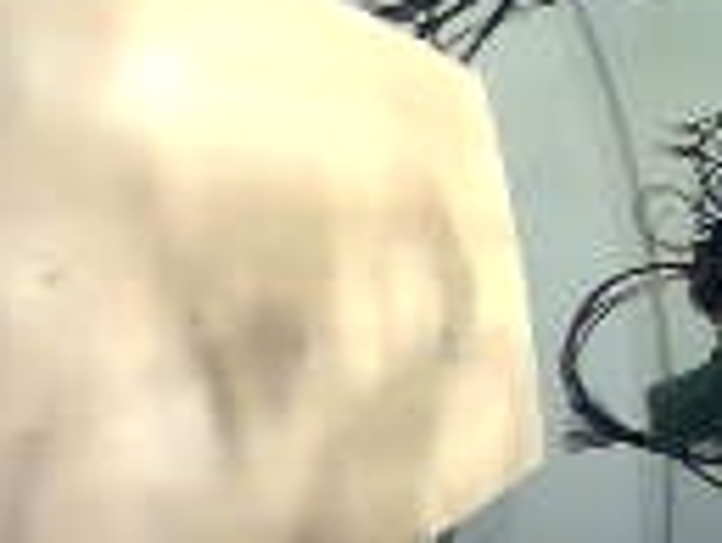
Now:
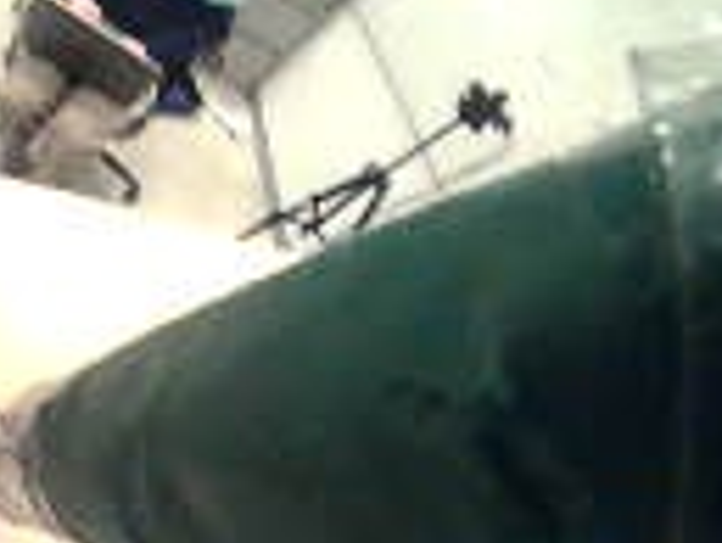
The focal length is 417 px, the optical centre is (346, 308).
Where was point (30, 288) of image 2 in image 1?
[63, 20]
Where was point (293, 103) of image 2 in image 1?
out of view
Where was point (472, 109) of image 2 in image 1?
out of view
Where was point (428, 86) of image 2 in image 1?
out of view
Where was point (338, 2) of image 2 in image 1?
out of view
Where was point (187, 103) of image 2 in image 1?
out of view
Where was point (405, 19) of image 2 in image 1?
out of view
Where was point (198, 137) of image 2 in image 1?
out of view
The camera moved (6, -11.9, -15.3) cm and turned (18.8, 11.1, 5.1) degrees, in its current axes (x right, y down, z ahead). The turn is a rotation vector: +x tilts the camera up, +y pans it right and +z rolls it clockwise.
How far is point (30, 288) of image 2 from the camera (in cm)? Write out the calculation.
Same point in image 1: (63, 20)
Lens distortion: too large to triangulate
Depth by eye: about 45.6 cm
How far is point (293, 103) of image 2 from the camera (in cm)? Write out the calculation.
Same point in image 1: out of view, so can't triangulate
Depth by eye: about 194.6 cm
